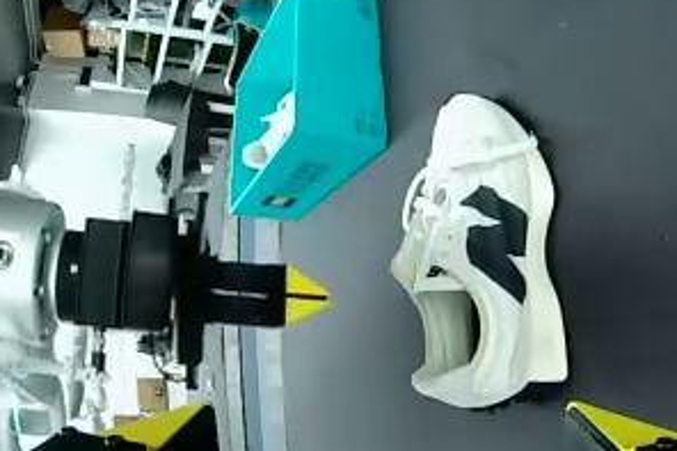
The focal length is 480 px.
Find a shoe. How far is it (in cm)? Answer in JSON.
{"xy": [481, 271], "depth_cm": 36.4}
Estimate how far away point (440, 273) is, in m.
0.380
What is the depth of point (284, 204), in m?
0.850
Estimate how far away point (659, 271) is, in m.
0.308
